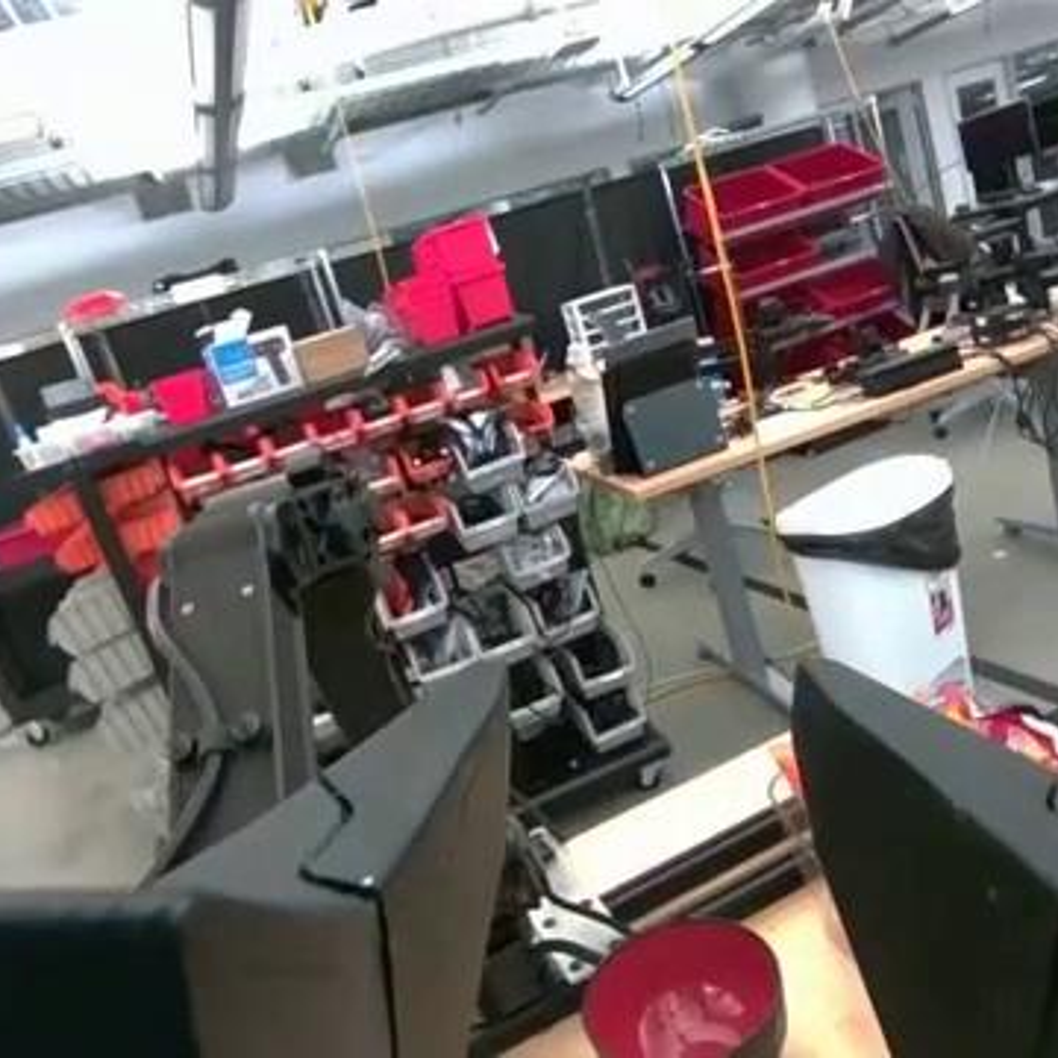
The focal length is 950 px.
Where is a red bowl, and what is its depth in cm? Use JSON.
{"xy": [686, 985], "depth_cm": 56.4}
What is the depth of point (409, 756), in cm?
7.8
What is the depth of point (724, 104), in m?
5.003
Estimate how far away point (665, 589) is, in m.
3.656
